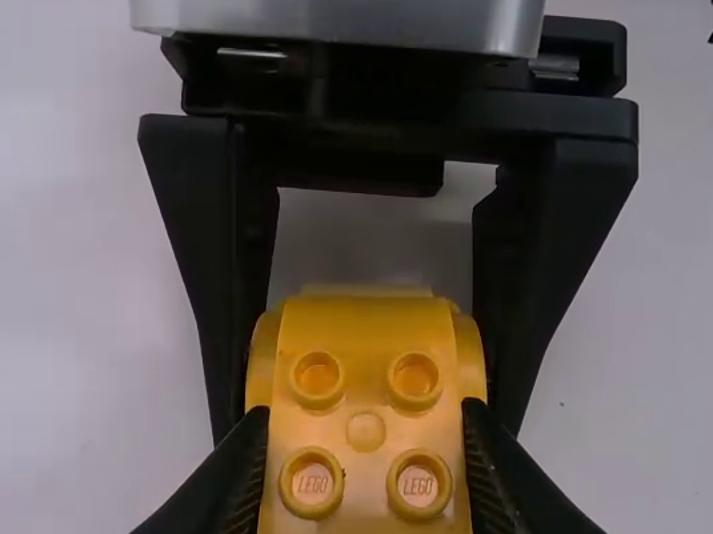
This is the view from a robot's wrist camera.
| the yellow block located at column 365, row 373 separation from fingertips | 15 mm |
